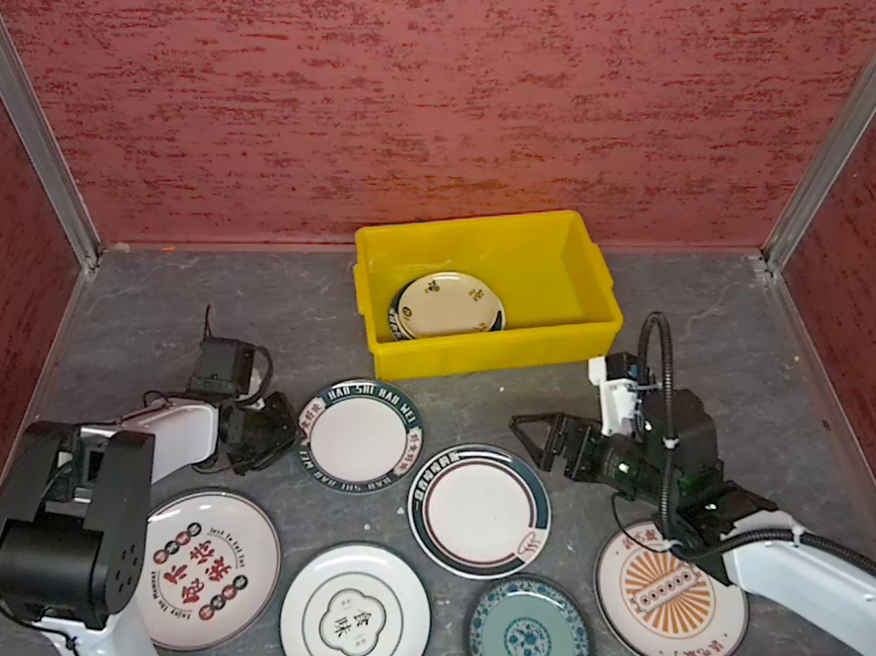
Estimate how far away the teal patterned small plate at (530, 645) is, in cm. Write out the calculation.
True span ≈ 14.5 cm
Edges: (466, 645), (593, 645)
Apparent span = 593 - 466 = 127 px
Focal length ≈ 720 px
Depth = focal length * true span / apparent span = 720 * 14.5 / 127 = 82.2 cm
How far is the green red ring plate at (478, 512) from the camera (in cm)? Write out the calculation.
True span ≈ 17.8 cm
Edges: (428, 463), (528, 562)
Apparent span = sqrt((528 - 428)^2 + (562 - 463)^2) = 141 px
Depth = focal length * true span / apparent span = 720 * 17.8 / 141 = 90.9 cm
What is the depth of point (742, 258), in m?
1.248
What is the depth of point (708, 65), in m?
1.015
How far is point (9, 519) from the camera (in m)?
0.502
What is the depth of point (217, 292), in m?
1.196
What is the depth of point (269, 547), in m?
0.888
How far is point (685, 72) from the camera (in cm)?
102.5
